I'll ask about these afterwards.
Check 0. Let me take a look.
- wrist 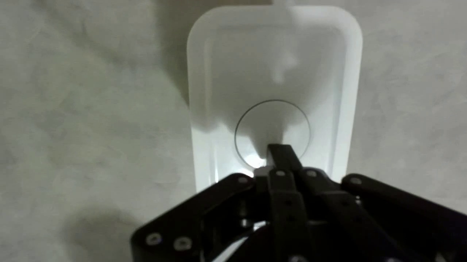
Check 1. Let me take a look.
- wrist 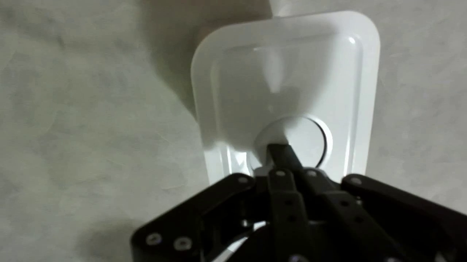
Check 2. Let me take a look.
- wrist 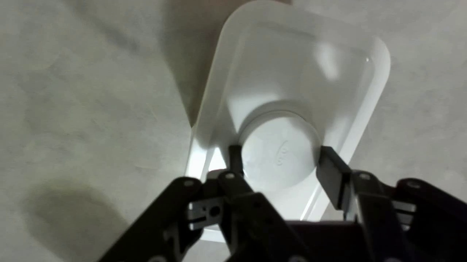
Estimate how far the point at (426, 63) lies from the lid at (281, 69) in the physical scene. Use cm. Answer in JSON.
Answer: {"answer_cm": 29.2}
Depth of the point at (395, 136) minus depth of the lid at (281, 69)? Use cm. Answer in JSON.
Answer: {"answer_cm": 22.3}
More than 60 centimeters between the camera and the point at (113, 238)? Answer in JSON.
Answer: {"answer": false}
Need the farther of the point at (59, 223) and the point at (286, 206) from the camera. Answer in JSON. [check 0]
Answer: {"answer": "point at (59, 223)"}
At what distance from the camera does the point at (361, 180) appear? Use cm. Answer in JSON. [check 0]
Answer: {"answer_cm": 11.9}
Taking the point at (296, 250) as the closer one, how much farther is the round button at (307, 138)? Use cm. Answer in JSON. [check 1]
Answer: {"answer_cm": 10.0}
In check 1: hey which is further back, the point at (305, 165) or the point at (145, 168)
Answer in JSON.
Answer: {"answer": "point at (145, 168)"}
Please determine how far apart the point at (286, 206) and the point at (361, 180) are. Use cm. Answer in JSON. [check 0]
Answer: {"answer_cm": 4.5}
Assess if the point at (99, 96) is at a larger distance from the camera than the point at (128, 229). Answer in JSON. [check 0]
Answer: {"answer": false}
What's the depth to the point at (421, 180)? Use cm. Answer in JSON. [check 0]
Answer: {"answer_cm": 40.1}
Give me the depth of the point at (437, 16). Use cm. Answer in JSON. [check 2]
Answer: {"answer_cm": 32.0}
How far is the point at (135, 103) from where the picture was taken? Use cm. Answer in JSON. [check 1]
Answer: {"answer_cm": 30.3}
